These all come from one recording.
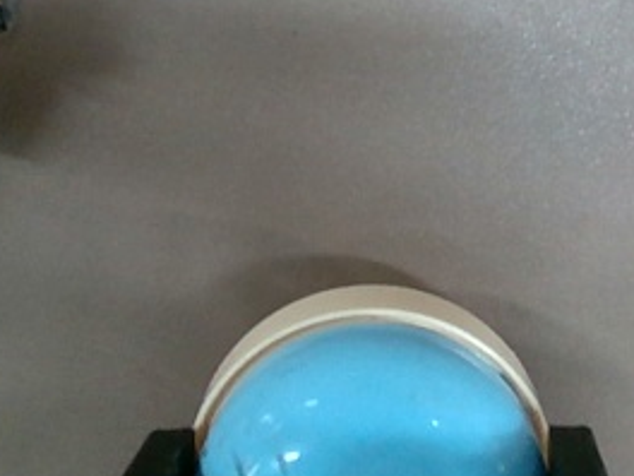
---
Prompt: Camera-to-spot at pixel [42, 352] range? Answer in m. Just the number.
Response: 0.196

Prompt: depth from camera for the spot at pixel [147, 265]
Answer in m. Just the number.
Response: 0.191

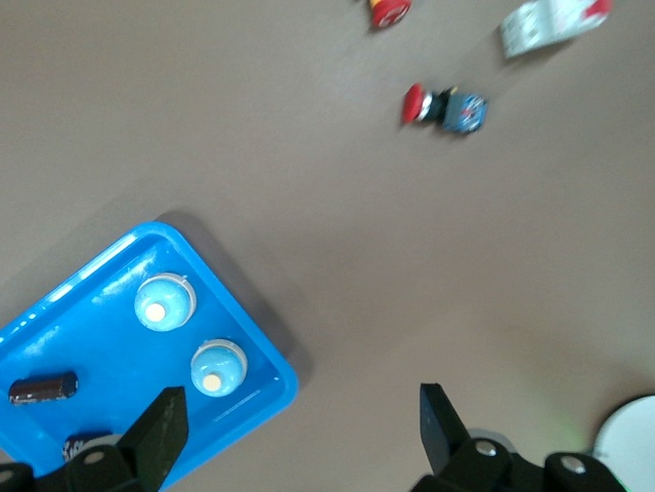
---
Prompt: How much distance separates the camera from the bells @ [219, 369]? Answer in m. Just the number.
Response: 0.438

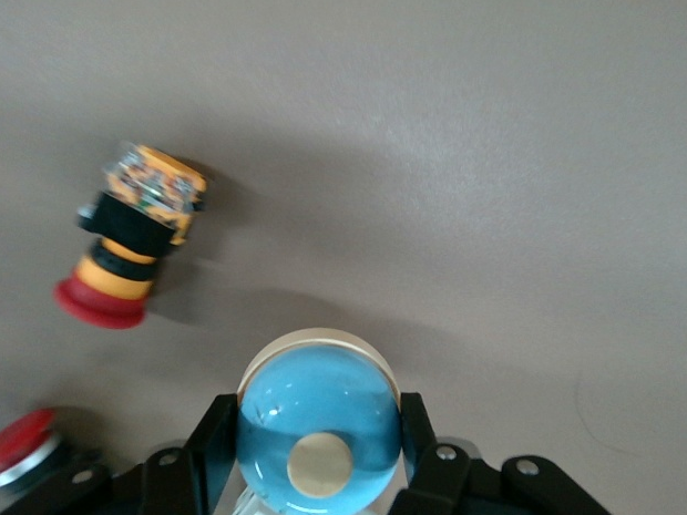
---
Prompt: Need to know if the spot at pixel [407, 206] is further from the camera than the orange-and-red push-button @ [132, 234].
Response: Yes

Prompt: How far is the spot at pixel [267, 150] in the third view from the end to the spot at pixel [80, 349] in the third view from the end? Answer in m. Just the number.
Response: 0.055

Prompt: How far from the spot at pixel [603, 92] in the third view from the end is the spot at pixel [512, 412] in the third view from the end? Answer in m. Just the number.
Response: 0.069

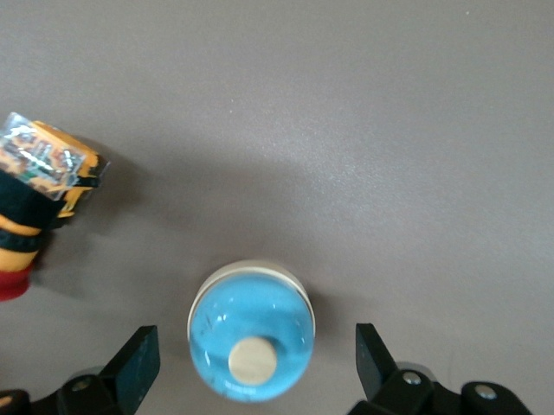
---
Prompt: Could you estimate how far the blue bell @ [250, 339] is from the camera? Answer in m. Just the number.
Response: 0.136

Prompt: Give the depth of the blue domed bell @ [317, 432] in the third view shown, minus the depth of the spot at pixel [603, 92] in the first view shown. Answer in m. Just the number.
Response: -0.050

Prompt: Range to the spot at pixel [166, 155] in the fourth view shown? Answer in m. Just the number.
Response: 0.167

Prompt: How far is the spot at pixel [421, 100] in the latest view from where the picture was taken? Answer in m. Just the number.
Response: 0.173

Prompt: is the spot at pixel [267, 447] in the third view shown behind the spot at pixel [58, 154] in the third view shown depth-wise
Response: No

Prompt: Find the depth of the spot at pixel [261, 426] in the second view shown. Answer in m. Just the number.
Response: 0.502

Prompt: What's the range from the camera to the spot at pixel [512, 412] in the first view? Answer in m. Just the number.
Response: 0.147

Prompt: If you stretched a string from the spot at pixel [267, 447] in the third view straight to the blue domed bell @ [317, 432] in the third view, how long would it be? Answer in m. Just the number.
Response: 0.017

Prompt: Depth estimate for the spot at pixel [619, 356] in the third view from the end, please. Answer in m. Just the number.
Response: 0.495

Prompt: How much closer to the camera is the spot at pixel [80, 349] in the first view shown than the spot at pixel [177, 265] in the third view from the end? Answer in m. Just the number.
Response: 0.253

